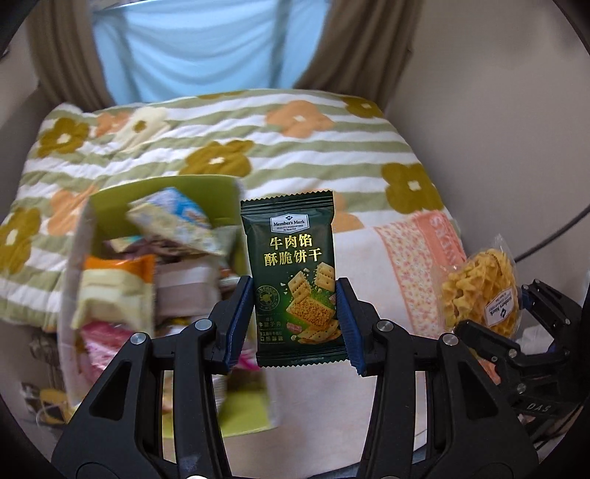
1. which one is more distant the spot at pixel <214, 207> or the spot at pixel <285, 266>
the spot at pixel <214, 207>
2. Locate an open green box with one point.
<166, 192>
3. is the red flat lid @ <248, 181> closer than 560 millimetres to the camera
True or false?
red flat lid not visible
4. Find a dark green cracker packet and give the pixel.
<293, 280>
